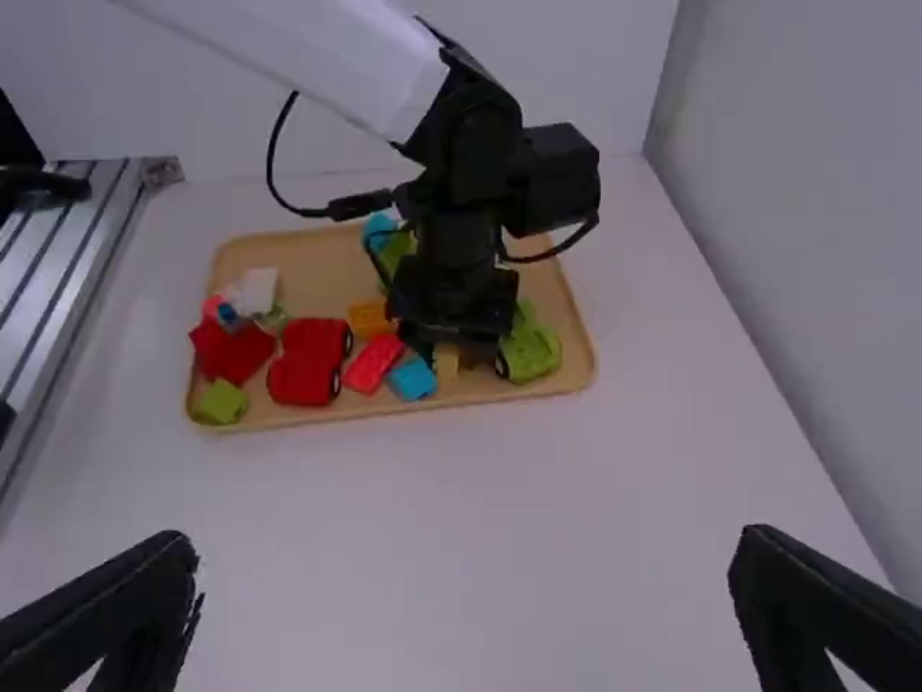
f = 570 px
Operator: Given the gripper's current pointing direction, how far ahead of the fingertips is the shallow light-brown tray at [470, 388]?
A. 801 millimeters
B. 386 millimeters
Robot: B
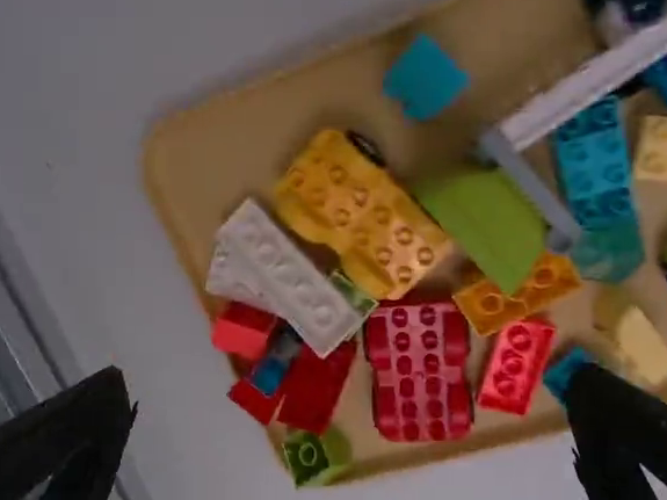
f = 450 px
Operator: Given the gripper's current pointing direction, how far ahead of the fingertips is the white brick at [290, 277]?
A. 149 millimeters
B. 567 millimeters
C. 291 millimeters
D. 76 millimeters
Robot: A
